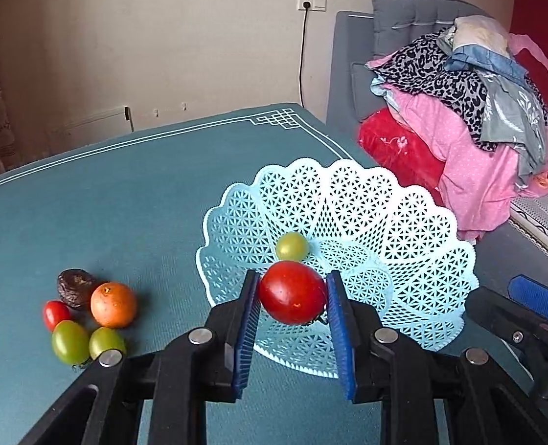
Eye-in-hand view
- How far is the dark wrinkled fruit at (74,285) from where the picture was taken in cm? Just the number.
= 21.4
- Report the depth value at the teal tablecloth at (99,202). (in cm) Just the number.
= 32.8
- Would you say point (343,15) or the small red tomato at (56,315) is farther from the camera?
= point (343,15)
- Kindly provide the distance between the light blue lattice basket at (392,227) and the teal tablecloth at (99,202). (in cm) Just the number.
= 33.8
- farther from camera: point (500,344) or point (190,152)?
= point (190,152)
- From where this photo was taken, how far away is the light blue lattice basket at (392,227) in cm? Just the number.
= 28.3
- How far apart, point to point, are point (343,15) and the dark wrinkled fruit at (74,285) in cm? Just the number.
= 169.5
